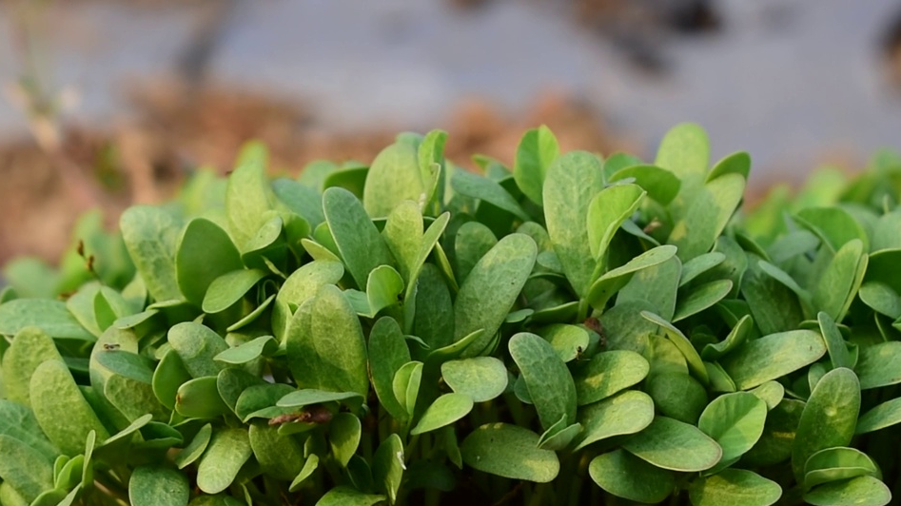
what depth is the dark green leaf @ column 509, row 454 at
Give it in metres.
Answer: Maybe 0.309 metres.
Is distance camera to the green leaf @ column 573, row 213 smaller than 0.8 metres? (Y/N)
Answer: Y
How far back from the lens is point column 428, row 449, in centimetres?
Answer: Its depth is about 32.1 centimetres.
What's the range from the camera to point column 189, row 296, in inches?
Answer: About 12.8 inches from the camera.
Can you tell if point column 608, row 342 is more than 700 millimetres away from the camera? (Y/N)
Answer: N
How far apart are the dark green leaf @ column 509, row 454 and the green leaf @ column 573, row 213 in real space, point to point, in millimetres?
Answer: Close to 48 millimetres.
